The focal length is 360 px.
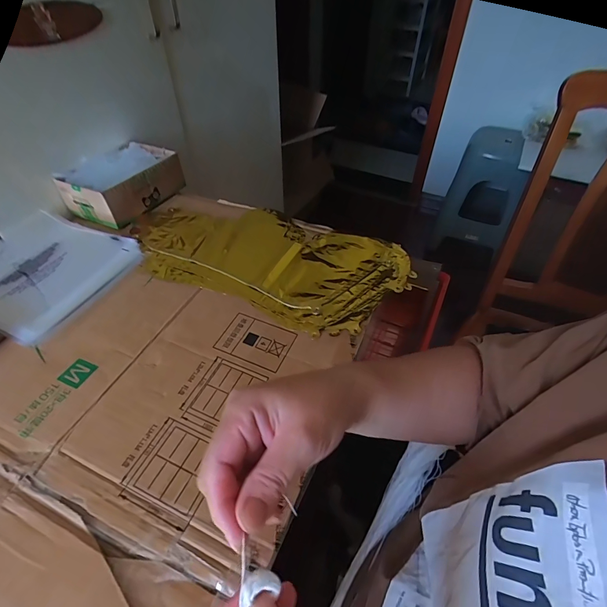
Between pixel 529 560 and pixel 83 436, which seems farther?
pixel 83 436

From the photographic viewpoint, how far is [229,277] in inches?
21.44

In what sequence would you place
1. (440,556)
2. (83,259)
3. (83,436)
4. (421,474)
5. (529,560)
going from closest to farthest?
(529,560)
(440,556)
(83,436)
(421,474)
(83,259)

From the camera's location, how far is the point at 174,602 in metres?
0.288

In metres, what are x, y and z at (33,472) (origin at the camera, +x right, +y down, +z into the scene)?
(-0.266, 0.167, 0.352)

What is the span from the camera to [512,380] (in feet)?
0.923

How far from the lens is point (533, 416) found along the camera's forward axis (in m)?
0.257

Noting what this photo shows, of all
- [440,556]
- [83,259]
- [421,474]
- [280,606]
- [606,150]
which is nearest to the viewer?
[280,606]

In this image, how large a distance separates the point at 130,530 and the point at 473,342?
0.372m

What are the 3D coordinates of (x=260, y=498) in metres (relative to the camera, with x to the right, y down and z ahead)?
(-0.023, 0.105, 0.191)

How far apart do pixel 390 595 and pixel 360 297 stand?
1.131 ft

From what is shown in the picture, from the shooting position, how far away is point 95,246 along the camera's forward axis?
595 millimetres

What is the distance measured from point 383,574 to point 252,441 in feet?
0.920

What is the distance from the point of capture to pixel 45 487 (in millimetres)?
343

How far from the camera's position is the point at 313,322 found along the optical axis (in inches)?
19.33

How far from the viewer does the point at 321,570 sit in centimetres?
83.0

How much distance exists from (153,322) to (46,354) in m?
0.132

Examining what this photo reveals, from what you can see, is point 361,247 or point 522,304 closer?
point 361,247

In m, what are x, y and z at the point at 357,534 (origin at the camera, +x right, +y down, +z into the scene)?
(0.128, 0.551, 0.849)

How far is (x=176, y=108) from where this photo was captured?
0.841 metres

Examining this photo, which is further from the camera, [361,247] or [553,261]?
[553,261]

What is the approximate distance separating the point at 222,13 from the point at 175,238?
100.8cm

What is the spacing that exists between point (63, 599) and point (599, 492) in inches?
15.23
